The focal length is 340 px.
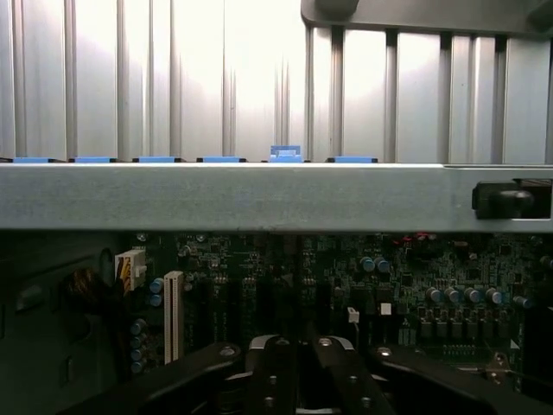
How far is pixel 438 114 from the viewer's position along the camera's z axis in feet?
0.805

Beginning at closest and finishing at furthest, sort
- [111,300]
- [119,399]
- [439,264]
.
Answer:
1. [119,399]
2. [111,300]
3. [439,264]

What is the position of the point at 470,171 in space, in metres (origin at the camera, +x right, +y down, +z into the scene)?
(0.048, -0.010, 0.083)

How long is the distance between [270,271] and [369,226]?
15.9 cm

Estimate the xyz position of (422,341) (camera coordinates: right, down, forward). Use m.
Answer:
(0.101, 0.090, 0.234)

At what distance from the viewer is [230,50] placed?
0.810ft

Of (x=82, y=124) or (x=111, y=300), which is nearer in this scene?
(x=111, y=300)

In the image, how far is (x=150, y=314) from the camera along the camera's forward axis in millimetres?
235

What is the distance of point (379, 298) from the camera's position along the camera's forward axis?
22.6 centimetres

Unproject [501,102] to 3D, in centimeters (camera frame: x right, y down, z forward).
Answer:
(16.4, -7.9, 24.4)

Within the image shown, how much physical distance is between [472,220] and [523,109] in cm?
22.0

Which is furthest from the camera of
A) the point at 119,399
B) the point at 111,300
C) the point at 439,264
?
the point at 439,264

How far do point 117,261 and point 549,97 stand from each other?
321 mm

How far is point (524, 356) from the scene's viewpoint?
0.233 m

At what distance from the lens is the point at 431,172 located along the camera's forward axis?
83mm

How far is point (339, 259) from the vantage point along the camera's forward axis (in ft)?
0.767

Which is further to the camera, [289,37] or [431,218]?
[289,37]

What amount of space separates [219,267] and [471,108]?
0.214 m

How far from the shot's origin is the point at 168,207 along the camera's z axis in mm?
84

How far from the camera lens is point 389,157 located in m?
0.247

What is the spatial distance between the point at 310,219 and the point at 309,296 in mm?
162

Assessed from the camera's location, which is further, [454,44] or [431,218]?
[454,44]

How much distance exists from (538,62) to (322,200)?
10.28 inches
